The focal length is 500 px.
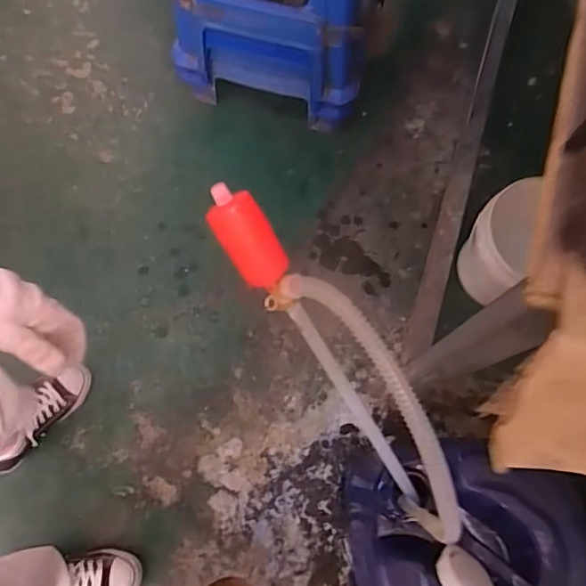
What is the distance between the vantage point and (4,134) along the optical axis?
3.939 feet

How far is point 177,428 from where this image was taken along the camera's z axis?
99.7 centimetres

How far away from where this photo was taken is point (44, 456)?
3.273ft

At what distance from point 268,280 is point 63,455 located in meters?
0.76

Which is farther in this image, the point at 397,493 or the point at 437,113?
the point at 437,113

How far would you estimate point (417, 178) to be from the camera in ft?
3.85

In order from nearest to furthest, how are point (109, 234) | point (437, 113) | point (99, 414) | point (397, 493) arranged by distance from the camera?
point (397, 493) → point (99, 414) → point (109, 234) → point (437, 113)

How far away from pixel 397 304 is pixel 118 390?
0.61 m

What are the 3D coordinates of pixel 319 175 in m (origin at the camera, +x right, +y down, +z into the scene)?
(0.062, -0.275, 1.171)

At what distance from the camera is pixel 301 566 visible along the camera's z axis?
36.71 inches

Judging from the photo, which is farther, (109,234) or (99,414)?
(109,234)

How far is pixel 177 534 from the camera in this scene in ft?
3.11

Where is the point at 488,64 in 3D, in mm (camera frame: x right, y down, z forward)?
(442, -516, 1127)

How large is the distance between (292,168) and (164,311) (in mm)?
444

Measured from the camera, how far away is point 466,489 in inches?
25.91

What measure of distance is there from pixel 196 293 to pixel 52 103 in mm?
619

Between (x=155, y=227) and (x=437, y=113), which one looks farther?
(x=437, y=113)

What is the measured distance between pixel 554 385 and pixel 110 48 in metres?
1.34

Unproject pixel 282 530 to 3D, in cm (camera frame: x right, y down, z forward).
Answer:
(-2.0, 45.3, 95.3)

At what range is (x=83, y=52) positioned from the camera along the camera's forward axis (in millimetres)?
1261

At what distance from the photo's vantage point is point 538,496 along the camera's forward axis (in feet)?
2.10

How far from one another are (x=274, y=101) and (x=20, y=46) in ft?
2.21

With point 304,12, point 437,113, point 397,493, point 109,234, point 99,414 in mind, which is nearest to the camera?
point 397,493
